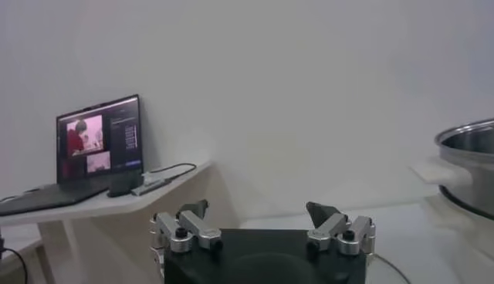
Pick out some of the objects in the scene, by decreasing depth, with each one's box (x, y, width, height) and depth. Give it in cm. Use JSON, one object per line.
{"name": "black laptop", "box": [0, 95, 144, 121], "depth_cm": 85.3}
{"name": "white electric pot", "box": [411, 119, 83, 164], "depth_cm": 29.5}

